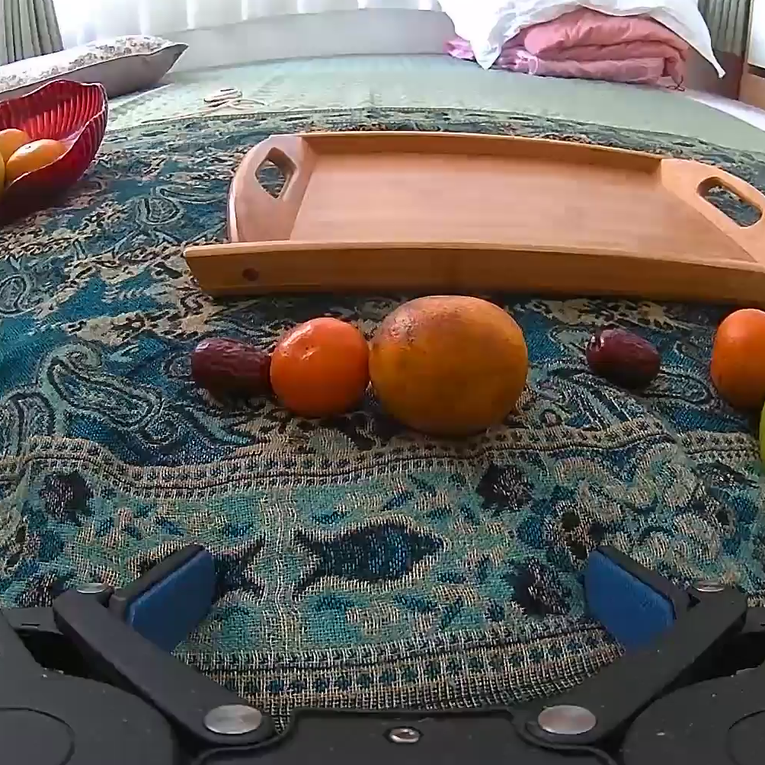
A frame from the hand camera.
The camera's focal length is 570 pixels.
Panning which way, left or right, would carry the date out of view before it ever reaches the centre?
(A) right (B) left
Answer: (A)
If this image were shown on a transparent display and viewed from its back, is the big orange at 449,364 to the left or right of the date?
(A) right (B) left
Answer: (B)
